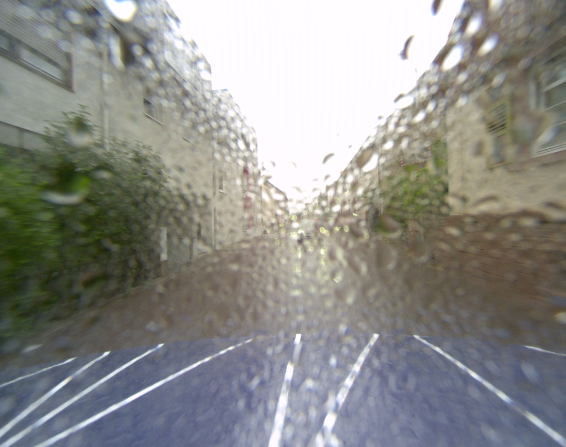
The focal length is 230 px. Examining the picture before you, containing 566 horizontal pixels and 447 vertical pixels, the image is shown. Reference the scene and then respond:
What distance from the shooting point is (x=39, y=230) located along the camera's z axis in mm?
3026

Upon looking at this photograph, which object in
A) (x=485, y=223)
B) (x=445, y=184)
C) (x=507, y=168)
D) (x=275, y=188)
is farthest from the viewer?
(x=275, y=188)

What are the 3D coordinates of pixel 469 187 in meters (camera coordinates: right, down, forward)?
(3.89, -0.75, 4.47)

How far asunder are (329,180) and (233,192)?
3848 centimetres

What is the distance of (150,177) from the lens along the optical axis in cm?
523

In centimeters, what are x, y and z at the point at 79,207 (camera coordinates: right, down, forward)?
(-377, -31, 457)

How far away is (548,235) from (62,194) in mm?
7818

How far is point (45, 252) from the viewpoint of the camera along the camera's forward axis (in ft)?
10.3

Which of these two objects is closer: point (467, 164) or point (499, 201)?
point (499, 201)

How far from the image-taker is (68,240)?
4300mm

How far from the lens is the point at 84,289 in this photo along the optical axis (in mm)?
3990

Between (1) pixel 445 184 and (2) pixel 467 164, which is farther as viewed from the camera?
(1) pixel 445 184

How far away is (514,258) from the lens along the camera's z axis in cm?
356

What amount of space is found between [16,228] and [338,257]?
333 inches

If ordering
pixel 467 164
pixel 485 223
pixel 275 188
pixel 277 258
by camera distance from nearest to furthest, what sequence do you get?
pixel 485 223
pixel 467 164
pixel 277 258
pixel 275 188

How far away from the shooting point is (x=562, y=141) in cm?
300

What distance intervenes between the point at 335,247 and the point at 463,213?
26.3 ft

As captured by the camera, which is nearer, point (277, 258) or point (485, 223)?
point (485, 223)

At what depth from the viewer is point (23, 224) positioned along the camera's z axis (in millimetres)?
2973

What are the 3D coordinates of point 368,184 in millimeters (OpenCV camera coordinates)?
(7031, -3196, 18198)

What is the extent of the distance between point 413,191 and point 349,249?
554 cm

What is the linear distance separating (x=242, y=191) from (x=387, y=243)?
1066 centimetres

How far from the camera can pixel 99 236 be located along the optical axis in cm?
436
